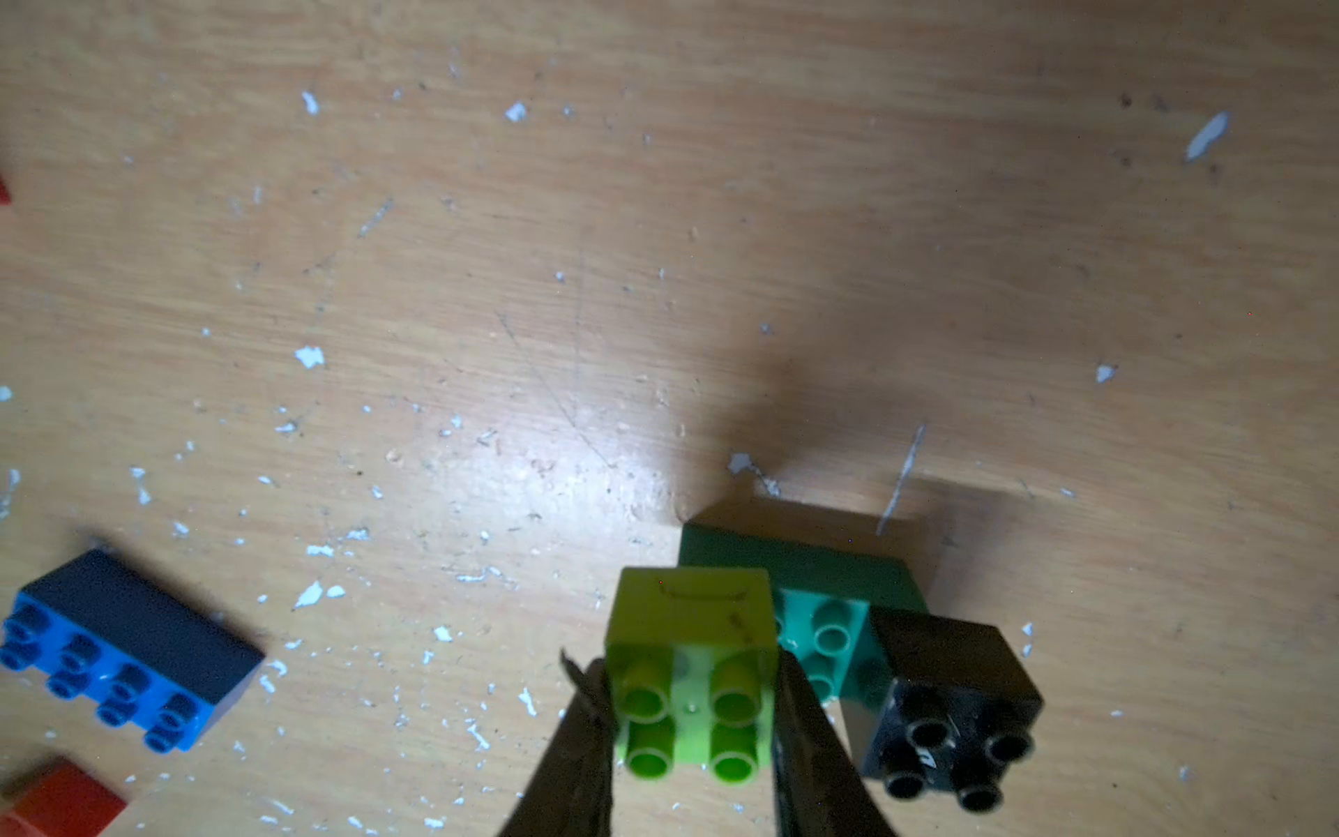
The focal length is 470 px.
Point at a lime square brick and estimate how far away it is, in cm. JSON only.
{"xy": [690, 640], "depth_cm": 8.1}
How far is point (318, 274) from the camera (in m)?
0.12
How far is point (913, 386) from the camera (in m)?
0.11
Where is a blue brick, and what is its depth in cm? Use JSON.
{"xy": [123, 646], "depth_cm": 14.7}
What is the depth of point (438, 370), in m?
0.12
